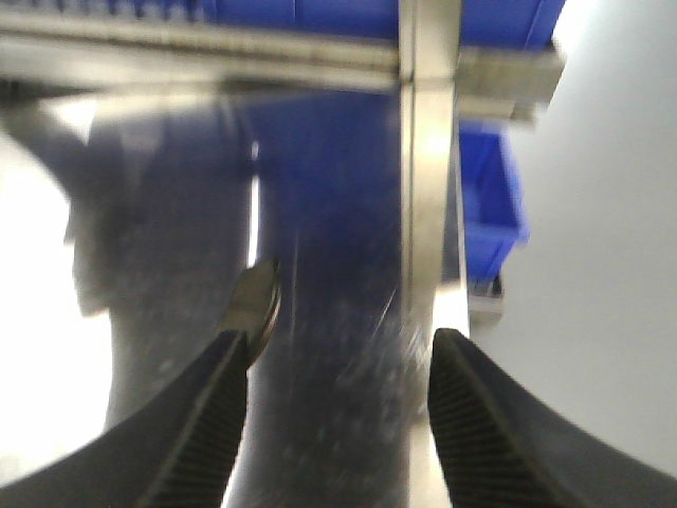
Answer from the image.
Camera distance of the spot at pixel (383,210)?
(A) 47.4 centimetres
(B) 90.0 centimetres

(A)

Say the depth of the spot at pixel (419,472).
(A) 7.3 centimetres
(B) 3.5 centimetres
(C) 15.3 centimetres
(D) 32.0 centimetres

(D)

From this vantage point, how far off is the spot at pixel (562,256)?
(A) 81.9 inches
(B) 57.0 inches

(B)

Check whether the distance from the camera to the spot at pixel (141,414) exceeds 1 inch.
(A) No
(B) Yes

(B)

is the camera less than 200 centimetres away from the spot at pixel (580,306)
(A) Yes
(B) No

(A)

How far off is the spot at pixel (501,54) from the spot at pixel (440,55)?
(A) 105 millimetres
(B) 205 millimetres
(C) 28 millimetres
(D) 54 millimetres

(A)

